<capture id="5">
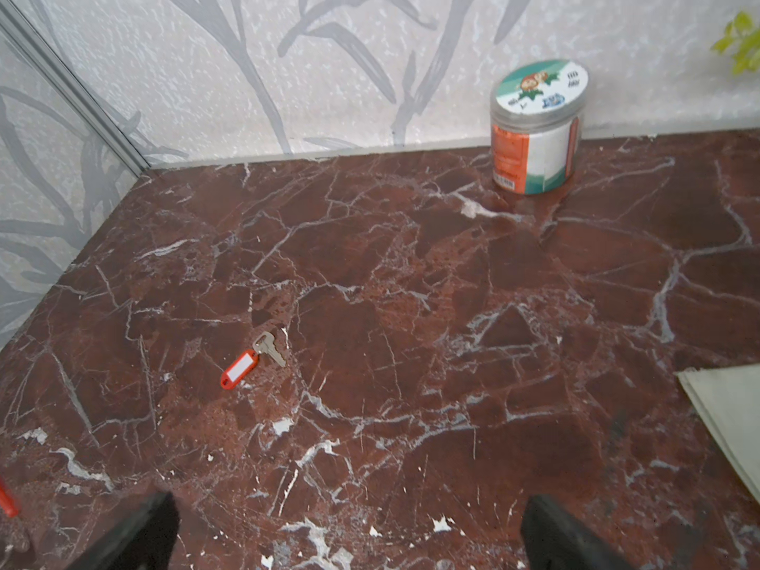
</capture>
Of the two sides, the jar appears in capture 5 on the right.
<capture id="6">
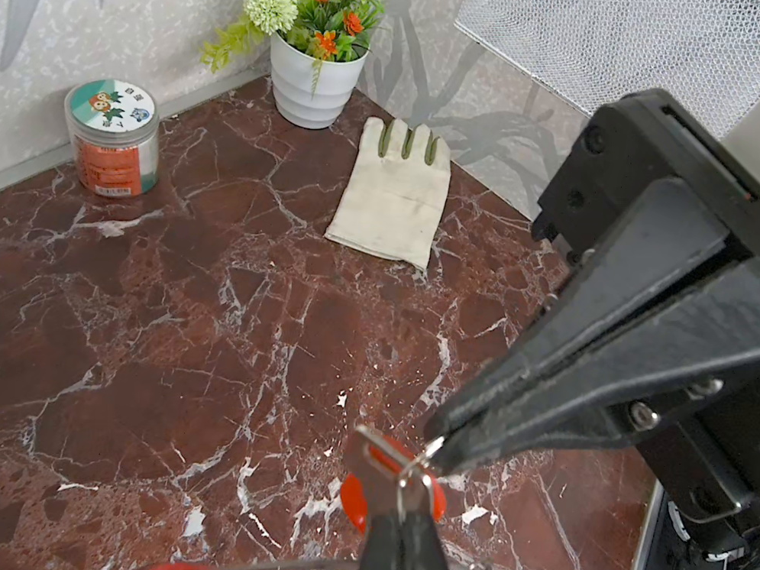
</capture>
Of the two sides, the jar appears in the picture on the left.
